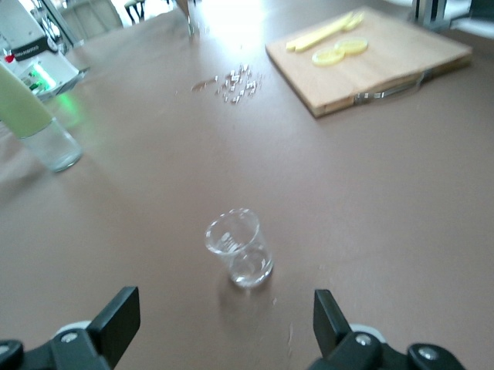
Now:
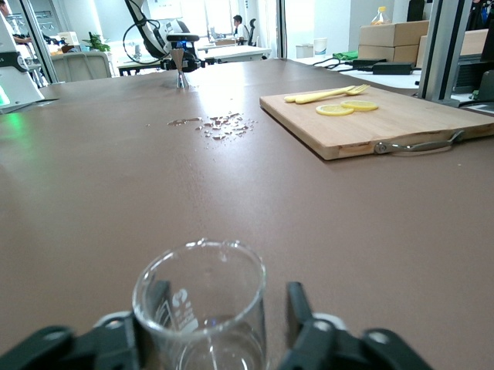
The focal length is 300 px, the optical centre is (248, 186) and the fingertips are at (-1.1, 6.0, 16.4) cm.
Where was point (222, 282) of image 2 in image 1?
[242, 227]
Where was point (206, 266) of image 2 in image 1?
[234, 221]
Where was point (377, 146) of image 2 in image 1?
[356, 99]
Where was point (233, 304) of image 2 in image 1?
[248, 236]
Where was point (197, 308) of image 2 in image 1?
[235, 239]
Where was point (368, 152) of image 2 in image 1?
[349, 104]
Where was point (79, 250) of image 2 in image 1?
[163, 214]
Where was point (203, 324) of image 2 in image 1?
[238, 246]
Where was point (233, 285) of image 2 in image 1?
[247, 228]
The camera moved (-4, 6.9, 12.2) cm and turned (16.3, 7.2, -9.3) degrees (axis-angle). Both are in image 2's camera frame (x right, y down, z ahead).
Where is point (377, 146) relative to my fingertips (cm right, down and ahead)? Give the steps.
Same point in image 1: (356, 99)
Lens distortion: small
With the camera's turn undone = (356, 99) rotated by (-16.3, -7.2, 9.3) degrees = (317, 202)
Shift in x = 317 - 377 = -60 px
Pixels from centre = 317 - 248 = 69 px
Depth = (focal length * move right - pixels from centre * move ahead) / shift = (300 * (-4) - 69 * 12.2) / (-60) = (-1200 - 841.8) / (-60) = -2041.8 / (-60) = 34.0 cm
Right of the camera = (x - centre x) * depth / focal length = (377 - 248) * 34.0 / 300 = 14.6 cm
Down from the camera = (y - centre y) * depth / focal length = (146 - 186) * 34.0 / 300 = -4.5 cm
Offset = (right, down, depth) - fingertips = (14.6, -4.5, 34.0) - (-1.1, 6.0, 16.4) = (15.7, -10.5, 17.6) cm
Between the fingers? no
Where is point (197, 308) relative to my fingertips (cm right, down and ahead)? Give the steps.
Same point in image 1: (235, 239)
Lens distortion: small
With the camera's turn undone = (235, 239) rotated by (-16.3, -7.2, 9.3) degrees = (177, 329)
Shift in y = 329 - 308 = 21 px
Pixels from centre = 329 - 186 = 143 px
Depth = (focal length * move down - pixels from centre * move ahead) / shift = (300 * 6.9 - 143 * 12.2) / 21 = (2070 - 1744.6) / 21 = 325.4 / 21 = 15.5 cm
Right of the camera = (x - centre x) * depth / focal length = (197 - 248) * 15.5 / 300 = -2.6 cm
Down from the camera = (y - centre y) * depth / focal length = (308 - 186) * 15.5 / 300 = 6.3 cm
Offset = (right, down, depth) - fingertips = (-2.6, 6.3, 15.5) - (-1.1, 6.0, 16.4) = (-1.5, 0.3, -0.9) cm
Between the fingers? yes
